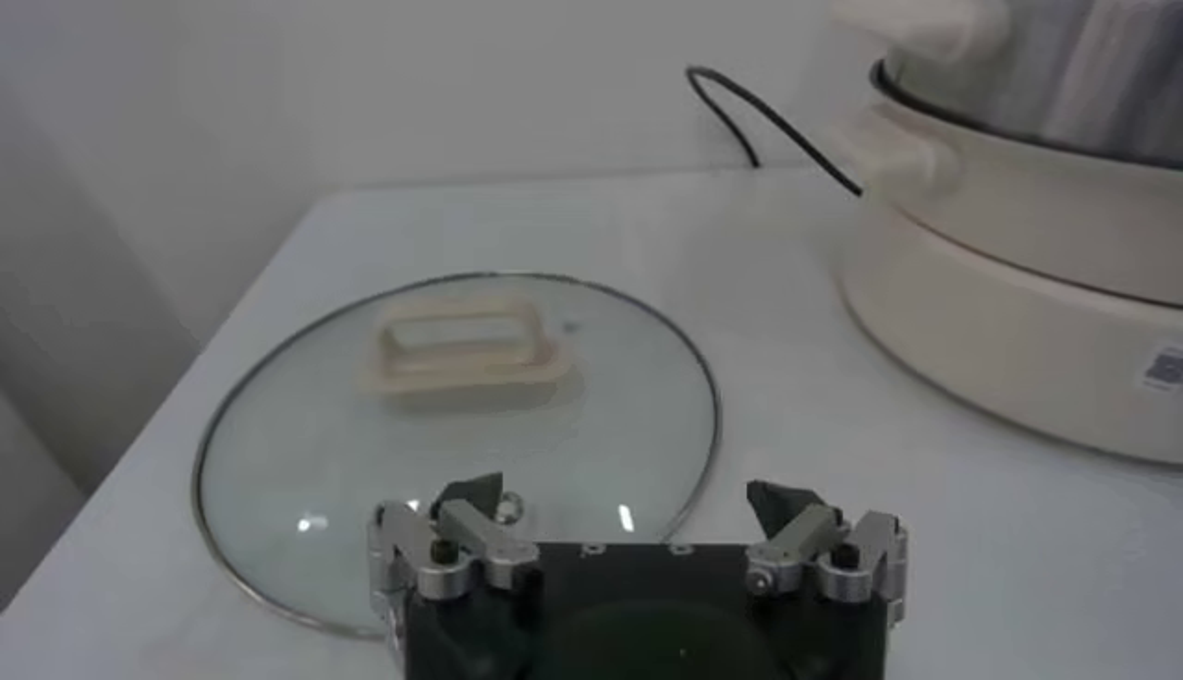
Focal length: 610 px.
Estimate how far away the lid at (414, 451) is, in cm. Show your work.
Real size ≈ 27.6 cm
Opposite edges: (197, 524), (701, 357)
Size in the image = √((701 - 197)² + (524 - 357)²) = 531 px
Distance from the camera = focal length · real size / size in the image = 610 · 27.6 / 531 = 31.7 cm
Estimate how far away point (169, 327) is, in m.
0.661
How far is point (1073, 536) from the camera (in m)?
0.269
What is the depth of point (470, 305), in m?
0.312
